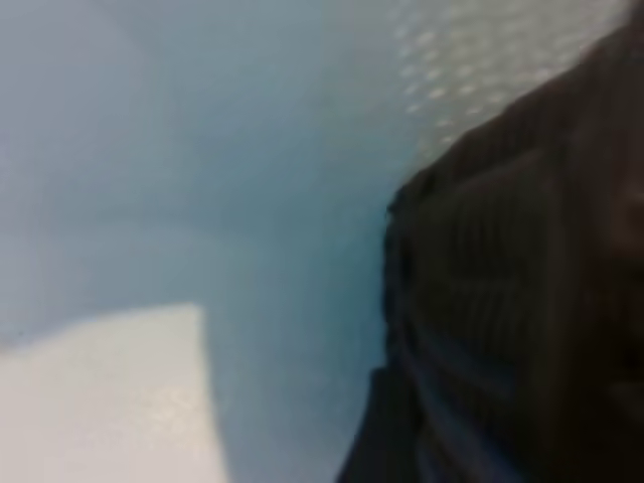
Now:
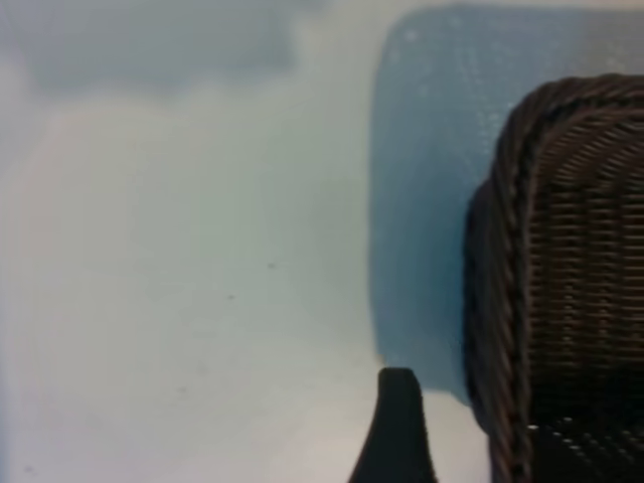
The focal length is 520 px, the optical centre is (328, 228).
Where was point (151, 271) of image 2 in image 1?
out of view
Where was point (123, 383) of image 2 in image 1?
out of view
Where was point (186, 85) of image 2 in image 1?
out of view
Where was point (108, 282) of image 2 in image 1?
out of view
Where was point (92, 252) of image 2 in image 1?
out of view
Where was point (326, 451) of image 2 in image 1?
out of view
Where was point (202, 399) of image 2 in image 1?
out of view
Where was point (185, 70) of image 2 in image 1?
out of view
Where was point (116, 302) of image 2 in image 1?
out of view
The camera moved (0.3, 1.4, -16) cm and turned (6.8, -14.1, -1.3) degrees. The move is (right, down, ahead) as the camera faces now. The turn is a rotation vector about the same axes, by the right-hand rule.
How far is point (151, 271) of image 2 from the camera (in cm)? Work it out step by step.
In image 1: out of view, so can't triangulate
Depth by eye ≈ 23.2 cm
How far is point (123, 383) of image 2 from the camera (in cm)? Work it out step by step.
In image 1: out of view, so can't triangulate
Depth by eye ≈ 23.0 cm
